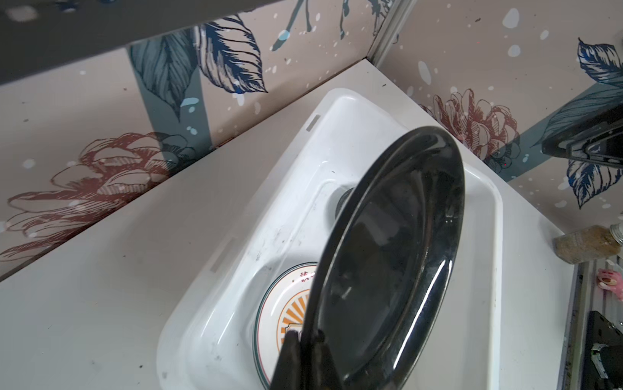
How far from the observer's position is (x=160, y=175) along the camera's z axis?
41.8 cm

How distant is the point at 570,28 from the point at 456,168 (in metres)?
0.604

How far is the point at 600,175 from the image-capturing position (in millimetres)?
602

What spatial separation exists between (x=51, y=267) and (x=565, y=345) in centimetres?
86.2

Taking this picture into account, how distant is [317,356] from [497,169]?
0.853 m

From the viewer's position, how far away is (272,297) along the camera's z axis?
35.8 cm

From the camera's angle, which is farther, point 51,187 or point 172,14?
point 51,187

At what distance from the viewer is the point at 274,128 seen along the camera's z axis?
0.529 metres

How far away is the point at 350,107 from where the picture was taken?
42.6 centimetres

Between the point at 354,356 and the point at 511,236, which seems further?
the point at 511,236

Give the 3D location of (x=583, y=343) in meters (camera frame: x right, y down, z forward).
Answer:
(0.529, 0.271, 0.519)

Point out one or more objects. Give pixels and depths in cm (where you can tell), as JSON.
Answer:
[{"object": "black plate", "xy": [390, 268]}, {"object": "bin", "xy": [498, 249], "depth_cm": 36.2}, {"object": "sunburst plate", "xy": [283, 308], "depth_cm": 36.1}]

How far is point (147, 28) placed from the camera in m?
0.108

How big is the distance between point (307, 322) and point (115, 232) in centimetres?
39.0

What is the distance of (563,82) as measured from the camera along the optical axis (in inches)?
21.78

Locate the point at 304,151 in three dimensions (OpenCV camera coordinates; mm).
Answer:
(-9, -53, 336)

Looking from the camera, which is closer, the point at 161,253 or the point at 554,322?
the point at 161,253

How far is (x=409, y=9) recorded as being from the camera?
0.667 meters
